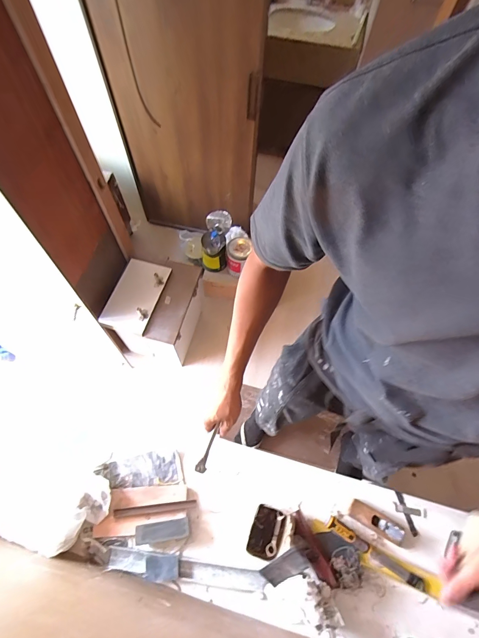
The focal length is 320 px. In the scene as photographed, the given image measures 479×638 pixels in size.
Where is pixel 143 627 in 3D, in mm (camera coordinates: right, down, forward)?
(-189, 608, 629)

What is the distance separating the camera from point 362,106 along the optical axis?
211 millimetres

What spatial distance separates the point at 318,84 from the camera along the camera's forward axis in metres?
2.150

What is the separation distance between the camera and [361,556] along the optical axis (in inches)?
34.26

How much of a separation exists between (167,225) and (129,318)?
110.3 cm

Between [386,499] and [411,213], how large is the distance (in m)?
1.004

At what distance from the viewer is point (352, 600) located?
83.8 centimetres

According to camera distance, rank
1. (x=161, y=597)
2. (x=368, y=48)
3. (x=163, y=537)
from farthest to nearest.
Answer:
1. (x=368, y=48)
2. (x=163, y=537)
3. (x=161, y=597)

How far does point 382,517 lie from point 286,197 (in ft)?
3.247

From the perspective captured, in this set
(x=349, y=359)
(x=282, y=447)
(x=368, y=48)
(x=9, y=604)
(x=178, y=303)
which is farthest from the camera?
(x=368, y=48)

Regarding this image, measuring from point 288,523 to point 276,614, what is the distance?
8.72 inches

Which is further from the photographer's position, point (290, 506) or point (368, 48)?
point (368, 48)

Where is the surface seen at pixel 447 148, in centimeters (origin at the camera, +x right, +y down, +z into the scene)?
(12.5, -10.3, 19.1)

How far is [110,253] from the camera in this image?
163.3cm

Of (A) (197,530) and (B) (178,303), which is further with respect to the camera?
(B) (178,303)

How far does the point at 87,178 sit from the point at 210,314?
3.200 ft

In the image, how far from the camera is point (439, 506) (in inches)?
37.00

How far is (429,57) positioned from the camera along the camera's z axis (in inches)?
7.35

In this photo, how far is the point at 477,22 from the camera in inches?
6.74

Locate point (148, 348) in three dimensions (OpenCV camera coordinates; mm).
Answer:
(-522, 171, 1824)

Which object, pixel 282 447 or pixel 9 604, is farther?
pixel 282 447

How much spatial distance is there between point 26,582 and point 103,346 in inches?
40.42

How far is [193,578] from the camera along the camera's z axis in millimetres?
858
